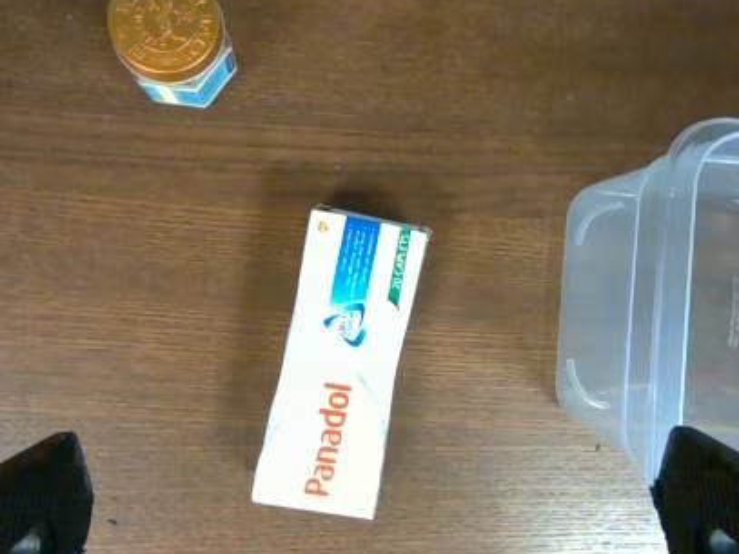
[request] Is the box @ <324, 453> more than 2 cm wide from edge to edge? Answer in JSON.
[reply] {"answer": true}
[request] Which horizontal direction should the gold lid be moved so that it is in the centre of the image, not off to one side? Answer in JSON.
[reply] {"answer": "right"}
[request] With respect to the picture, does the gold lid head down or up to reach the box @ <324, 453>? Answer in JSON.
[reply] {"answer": "down"}
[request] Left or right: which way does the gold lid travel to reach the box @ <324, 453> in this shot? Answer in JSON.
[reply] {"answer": "right"}
